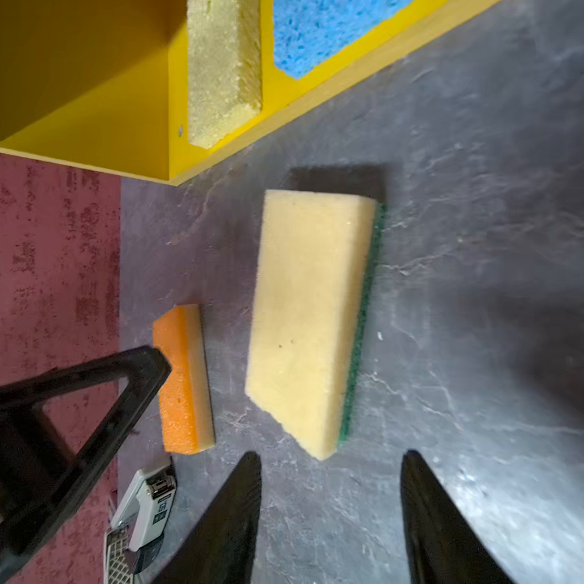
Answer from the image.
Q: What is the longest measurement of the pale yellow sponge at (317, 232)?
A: 0.114 m
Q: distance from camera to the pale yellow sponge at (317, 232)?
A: 0.154 m
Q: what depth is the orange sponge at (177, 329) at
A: 0.286 m
